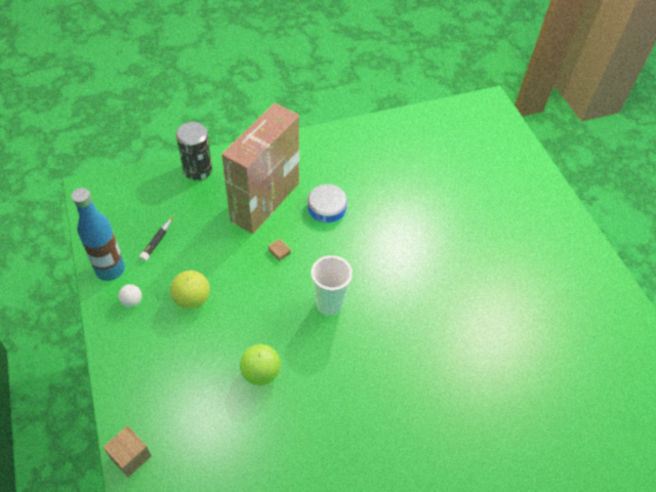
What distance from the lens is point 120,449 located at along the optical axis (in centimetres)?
110.9

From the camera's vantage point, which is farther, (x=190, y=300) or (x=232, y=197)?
(x=232, y=197)

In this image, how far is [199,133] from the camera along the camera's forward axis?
143.1 centimetres

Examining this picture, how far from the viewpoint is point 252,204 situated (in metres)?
1.36

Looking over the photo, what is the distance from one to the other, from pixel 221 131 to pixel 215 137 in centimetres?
3.8

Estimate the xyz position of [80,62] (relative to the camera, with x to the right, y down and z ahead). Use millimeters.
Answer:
(-993, -738, 2727)

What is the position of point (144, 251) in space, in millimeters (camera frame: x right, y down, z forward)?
(-372, 11, 1379)

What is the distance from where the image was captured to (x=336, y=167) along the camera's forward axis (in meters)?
1.55

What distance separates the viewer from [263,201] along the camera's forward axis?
1402mm

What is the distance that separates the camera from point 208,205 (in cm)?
147.6

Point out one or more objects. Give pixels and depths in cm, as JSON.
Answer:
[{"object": "marker", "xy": [155, 241], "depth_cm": 139.6}, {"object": "block", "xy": [279, 249], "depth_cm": 139.6}, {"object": "cup", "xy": [330, 277], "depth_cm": 131.7}, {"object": "ball", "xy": [129, 295], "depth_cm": 129.1}]

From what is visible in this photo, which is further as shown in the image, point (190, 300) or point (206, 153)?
point (206, 153)

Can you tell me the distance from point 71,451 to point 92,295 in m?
0.70

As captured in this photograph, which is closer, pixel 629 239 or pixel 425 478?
pixel 425 478

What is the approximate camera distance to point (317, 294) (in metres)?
1.28

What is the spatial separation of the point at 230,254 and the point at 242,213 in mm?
88

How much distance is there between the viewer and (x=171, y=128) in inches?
99.52

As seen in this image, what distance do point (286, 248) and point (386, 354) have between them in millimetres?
299
